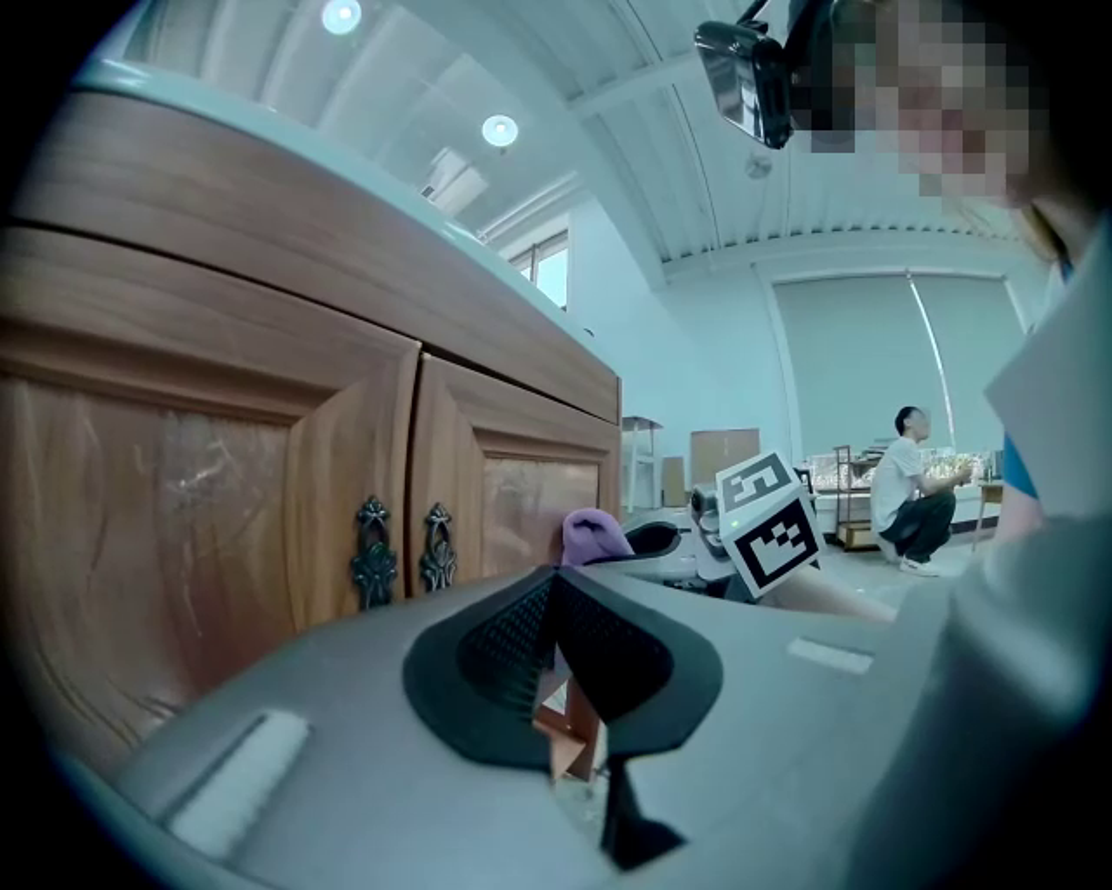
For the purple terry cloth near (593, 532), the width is 2.1 inches.
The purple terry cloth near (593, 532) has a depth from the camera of 8.8 inches.
